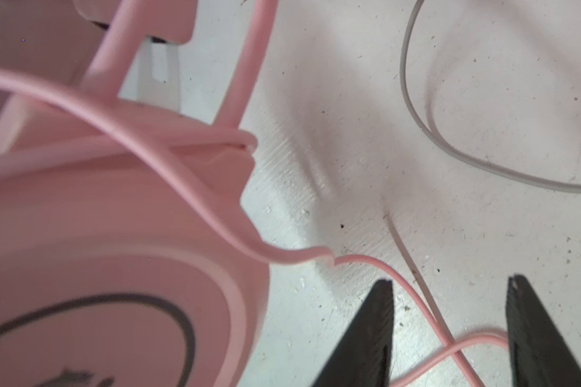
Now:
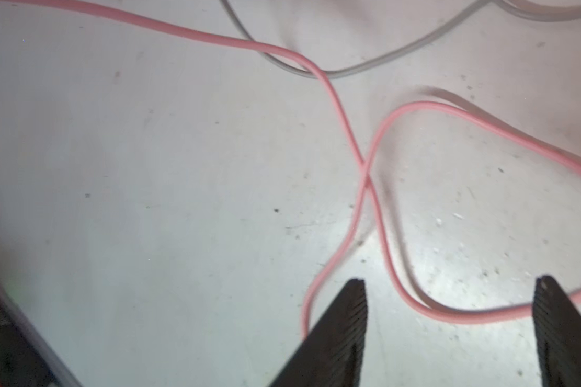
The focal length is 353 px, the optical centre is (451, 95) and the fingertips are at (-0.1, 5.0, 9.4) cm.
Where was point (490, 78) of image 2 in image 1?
out of view
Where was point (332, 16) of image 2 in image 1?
[475, 102]
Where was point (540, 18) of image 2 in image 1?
out of view
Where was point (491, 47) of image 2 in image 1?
out of view
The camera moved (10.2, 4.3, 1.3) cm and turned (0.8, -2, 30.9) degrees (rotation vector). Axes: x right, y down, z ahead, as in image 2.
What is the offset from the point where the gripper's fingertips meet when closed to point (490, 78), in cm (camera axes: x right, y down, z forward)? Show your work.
Same point in image 1: out of view, so can't triangulate
Depth ≈ 18.5 cm
Right of the camera = (x − centre x) × depth / focal length = (490 − 451) × 18.5 / 353 = 2.0 cm
Down from the camera = (y − centre y) × depth / focal length = (78 − 95) × 18.5 / 353 = -0.9 cm
From the fingertips = (right, down, depth) − fingertips = (2.0, -0.9, 18.5) − (-0.1, 5.0, 9.4) = (2.1, -5.9, 9.1) cm
Between the fingers? no
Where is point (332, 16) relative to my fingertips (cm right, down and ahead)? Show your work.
Same point in image 1: (475, 102)
Lens distortion: small
Without the rotation = (475, 102) rotated by (-0.8, 2, -30.9) degrees = (488, 90)
Shift in x = 488 − 332 = 156 px
Pixels from centre = 488 − 451 = 37 px
Depth = (focal length × move right − pixels from centre × move ahead) / shift = (353 × 10.2 − 37 × 1.3) / 156 = (3600.6 − 48.1) / 156 = 3552.5 / 156 = 22.8 cm
Right of the camera ≈ -7.6 cm
Down from the camera ≈ -4.8 cm
From the fingertips = (right, down, depth) − fingertips = (-7.6, -4.8, 22.8) − (-0.1, 5.0, 9.4) = (-7.5, -9.8, 13.4) cm
Between the fingers? no
